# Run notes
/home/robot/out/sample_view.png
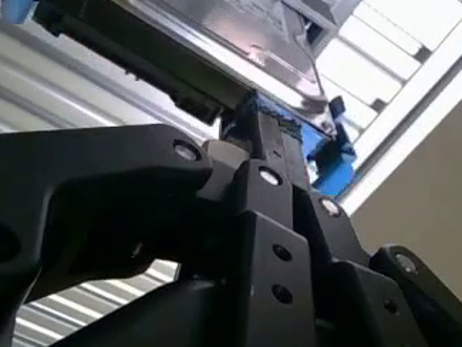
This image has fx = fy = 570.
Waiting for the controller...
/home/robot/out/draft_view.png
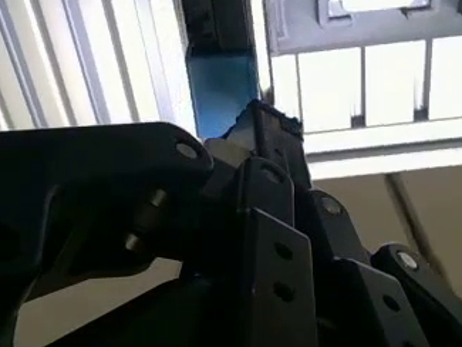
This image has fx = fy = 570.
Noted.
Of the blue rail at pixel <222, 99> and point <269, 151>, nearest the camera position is point <269, 151>.
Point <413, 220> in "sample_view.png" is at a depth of 138 cm.
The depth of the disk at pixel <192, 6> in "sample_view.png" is 18 cm.
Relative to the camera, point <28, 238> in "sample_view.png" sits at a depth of 7 cm.
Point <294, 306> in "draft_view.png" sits 8 cm from the camera.
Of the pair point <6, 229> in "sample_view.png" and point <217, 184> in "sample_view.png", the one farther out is point <217, 184> in "sample_view.png".
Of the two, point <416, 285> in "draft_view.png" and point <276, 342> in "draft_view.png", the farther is point <416, 285> in "draft_view.png".
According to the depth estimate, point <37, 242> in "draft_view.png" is 8 cm from the camera.
